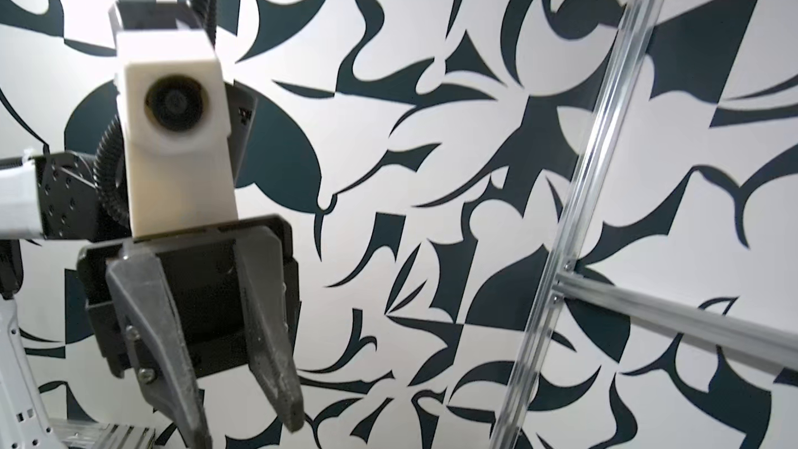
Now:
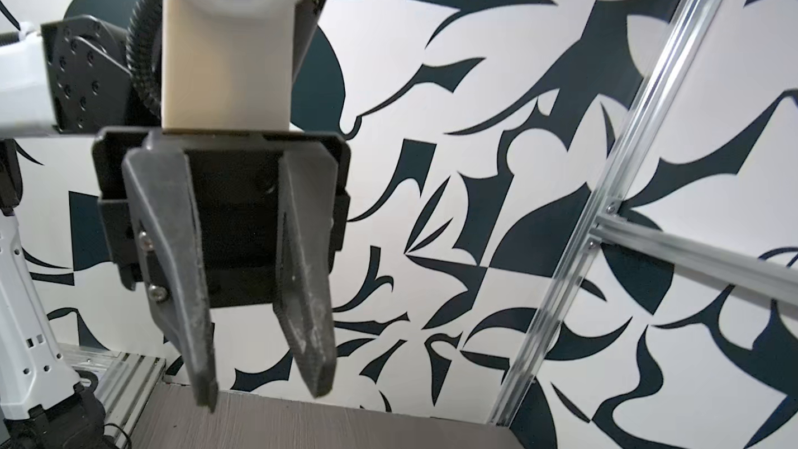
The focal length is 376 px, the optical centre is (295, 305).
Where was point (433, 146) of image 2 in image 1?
[403, 217]
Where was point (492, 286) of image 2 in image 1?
[469, 341]
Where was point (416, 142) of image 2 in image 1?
[387, 214]
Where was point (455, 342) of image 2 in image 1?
[440, 397]
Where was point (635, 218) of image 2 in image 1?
[590, 275]
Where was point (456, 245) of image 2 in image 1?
[432, 304]
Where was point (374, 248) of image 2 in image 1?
[356, 311]
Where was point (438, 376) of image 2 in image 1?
[427, 433]
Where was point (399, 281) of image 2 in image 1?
[382, 340]
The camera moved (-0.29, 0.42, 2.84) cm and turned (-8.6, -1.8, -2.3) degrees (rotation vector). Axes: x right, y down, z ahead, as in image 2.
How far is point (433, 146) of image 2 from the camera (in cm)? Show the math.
Same point in image 1: (403, 217)
Lens distortion: small, but non-square pixels can throw off triangulation
Depth by eye ≈ 62.0 cm
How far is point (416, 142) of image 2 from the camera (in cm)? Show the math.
Same point in image 1: (387, 214)
Lens distortion: small, but non-square pixels can throw off triangulation
Depth by eye ≈ 61.7 cm
